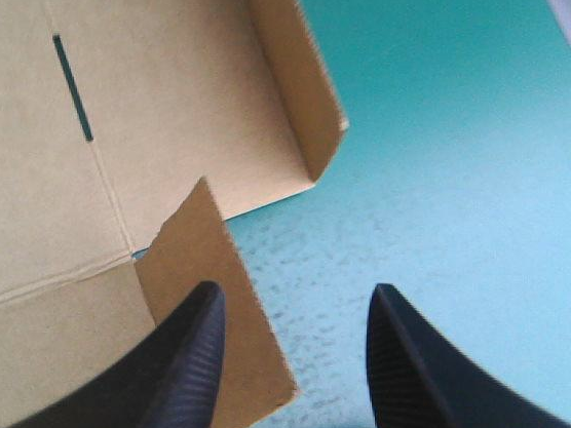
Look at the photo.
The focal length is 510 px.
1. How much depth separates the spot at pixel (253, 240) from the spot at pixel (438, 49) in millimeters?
71mm.
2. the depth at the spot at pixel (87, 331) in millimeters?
238mm.
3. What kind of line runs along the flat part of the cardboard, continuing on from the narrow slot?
A thin crease or fold line continues on from the slot.
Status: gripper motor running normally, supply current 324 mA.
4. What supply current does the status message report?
The status message reports a supply current of 324 mA.
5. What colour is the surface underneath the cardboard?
It is a blue-teal colour.
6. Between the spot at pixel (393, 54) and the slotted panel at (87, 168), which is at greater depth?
The spot at pixel (393, 54).
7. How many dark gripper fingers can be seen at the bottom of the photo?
Two fingers.
